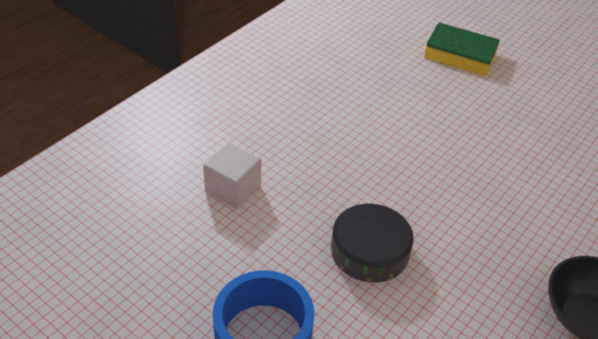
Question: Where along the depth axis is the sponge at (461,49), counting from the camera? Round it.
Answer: About 97 centimeters from the camera.

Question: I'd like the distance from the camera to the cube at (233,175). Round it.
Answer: It's 76 centimeters away.

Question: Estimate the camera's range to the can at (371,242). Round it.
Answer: The can at (371,242) sits about 71 centimeters away.

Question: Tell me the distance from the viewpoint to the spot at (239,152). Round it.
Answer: Somewhere near 78 centimeters.

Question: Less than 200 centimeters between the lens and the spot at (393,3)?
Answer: Yep.

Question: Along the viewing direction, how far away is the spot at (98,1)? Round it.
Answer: 211 centimeters or so.

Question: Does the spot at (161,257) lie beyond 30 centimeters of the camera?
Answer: Yep.

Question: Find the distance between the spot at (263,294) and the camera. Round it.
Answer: 68 centimeters or so.

